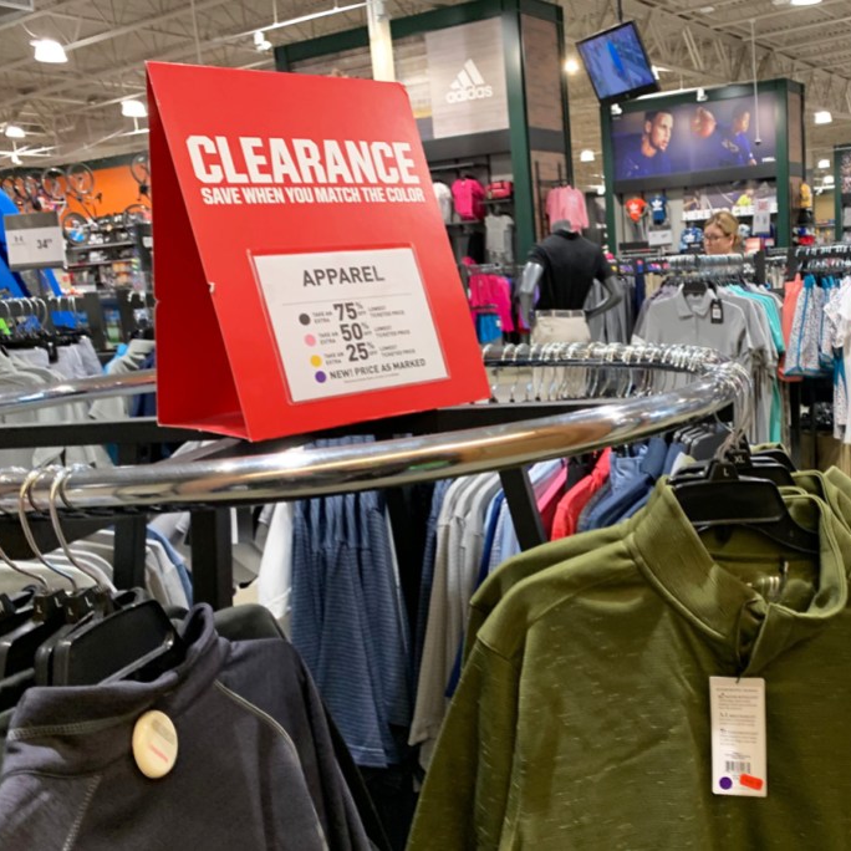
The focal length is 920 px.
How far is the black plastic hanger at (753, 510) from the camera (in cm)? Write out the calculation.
Opposite edges: (680, 505), (816, 534)
Physical size ≈ 16.8 cm
Size in pixels = √((816 − 680)² + (534 − 505)²) = 139 px
Distance from the camera = focal length × physical size / size in pixels = 920 × 16.8 / 139 = 111.2 cm
